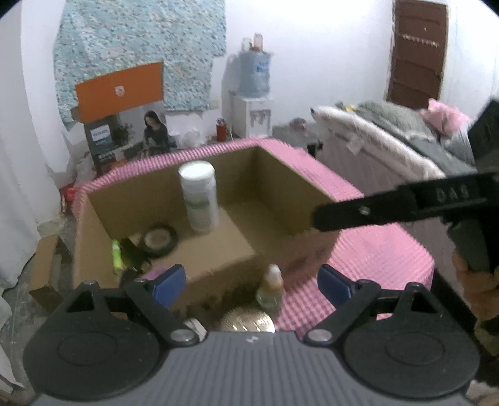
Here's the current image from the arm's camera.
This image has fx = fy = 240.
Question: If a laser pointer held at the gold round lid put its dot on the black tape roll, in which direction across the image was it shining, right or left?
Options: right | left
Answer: left

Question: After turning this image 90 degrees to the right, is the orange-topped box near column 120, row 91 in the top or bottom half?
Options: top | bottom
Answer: top

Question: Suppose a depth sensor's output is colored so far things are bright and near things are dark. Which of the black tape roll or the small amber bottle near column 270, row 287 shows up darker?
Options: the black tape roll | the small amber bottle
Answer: the small amber bottle

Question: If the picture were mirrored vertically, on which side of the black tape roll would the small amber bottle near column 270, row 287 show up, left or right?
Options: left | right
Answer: right

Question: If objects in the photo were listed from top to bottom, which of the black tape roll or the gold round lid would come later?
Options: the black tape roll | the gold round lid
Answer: the gold round lid

